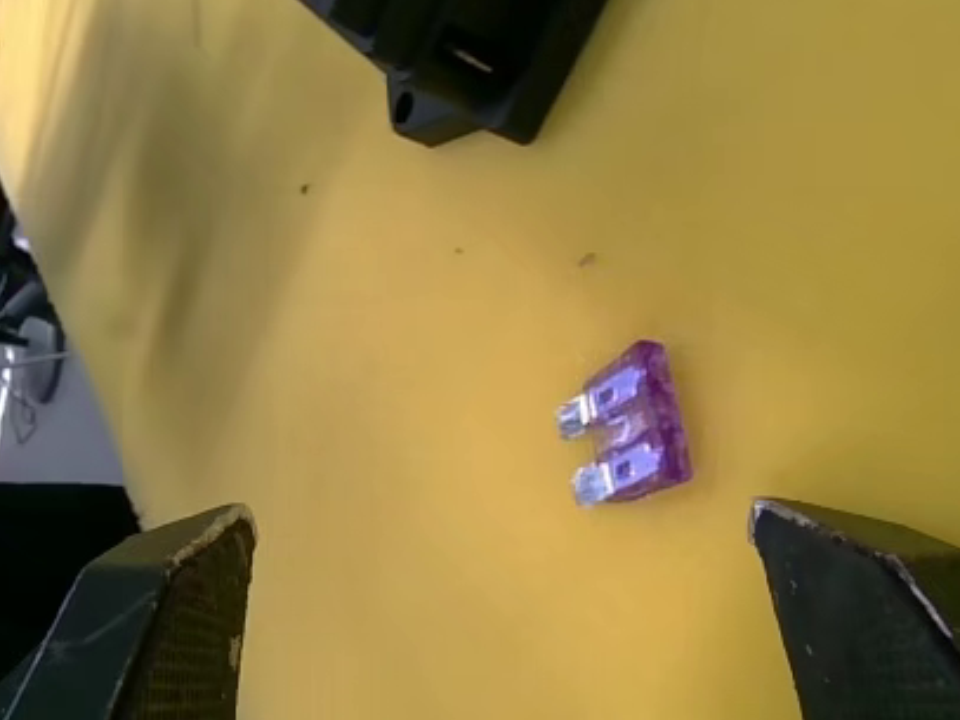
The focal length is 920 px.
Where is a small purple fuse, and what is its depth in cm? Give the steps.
Location: (626, 402)
Edge pixels: (606, 366), (638, 497)
Apparent size = √((638 − 606)² + (497 − 366)²) = 135 px
Real size ≈ 1.8 cm
Distance from the camera = focal length × real size / apparent size = 920 × 1.8 / 135 = 12.3 cm
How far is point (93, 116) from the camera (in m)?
0.35
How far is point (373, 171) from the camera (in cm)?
18.5
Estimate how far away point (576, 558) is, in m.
0.13
